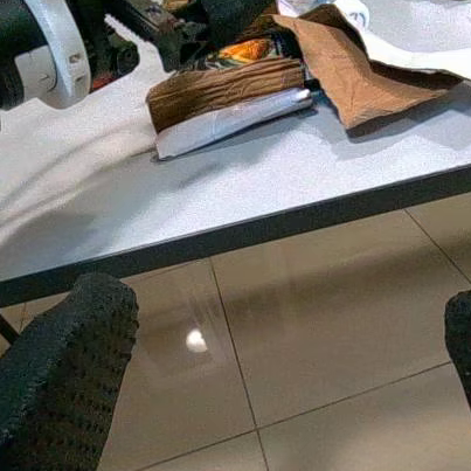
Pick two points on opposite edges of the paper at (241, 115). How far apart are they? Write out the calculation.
Physical size ≈ 9.6 cm
Edges: (157, 147), (308, 90)
Size in pixels = √((308 − 157)² + (147 − 90)²) = 161 px
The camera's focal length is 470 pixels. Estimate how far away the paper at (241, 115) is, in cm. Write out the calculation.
Distance from the camera = focal length × physical size / size in pixels = 470 × 9.6 / 161 = 28.0 cm
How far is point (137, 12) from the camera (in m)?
0.204
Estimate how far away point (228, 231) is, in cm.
23.8
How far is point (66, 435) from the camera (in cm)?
7.0
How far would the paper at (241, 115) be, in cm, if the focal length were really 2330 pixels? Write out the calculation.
Distance from the camera = focal length × physical size / size in pixels = 2330 × 9.6 / 161 = 138.9 cm
